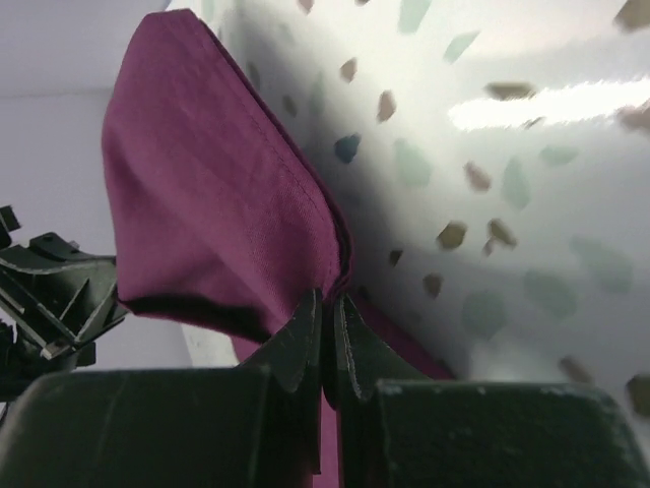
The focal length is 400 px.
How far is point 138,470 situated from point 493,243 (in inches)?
4.29

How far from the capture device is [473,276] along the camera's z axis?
12.7 cm

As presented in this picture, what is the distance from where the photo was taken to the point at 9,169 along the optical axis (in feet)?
2.00

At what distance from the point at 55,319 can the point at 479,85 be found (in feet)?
1.15

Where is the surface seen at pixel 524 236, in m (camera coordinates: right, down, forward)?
(0.052, -0.004, 0.108)

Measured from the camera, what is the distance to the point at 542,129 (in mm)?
96

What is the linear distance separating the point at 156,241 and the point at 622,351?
0.22 m

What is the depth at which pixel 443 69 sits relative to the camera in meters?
0.11

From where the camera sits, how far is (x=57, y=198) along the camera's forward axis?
652 millimetres

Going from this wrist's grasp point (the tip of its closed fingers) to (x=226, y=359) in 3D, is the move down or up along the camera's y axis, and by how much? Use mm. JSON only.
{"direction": "down", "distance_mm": 113}

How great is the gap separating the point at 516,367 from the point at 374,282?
0.223ft

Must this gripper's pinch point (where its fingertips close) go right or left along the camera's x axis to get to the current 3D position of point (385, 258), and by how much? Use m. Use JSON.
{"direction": "right", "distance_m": 0.023}

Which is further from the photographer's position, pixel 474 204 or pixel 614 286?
pixel 474 204

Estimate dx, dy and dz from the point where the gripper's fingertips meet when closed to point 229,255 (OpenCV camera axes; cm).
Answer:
(-4.4, -1.6, 2.6)

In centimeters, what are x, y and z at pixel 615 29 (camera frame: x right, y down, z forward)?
(5.7, -4.4, 7.9)

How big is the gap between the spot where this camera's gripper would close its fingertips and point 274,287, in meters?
0.02

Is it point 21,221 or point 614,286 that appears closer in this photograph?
point 614,286

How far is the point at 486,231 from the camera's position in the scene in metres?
0.12

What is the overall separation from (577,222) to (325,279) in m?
0.08

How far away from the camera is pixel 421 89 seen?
0.12 meters

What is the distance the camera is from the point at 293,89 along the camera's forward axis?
0.18 meters

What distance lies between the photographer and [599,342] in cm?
9.9

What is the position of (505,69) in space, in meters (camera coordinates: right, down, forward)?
(0.043, -0.045, 0.100)

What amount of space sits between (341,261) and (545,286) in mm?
63

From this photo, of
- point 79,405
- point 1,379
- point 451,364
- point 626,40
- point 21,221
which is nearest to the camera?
point 79,405

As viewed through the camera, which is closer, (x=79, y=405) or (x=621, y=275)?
(x=79, y=405)

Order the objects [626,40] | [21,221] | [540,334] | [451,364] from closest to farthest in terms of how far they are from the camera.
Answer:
[626,40]
[540,334]
[451,364]
[21,221]
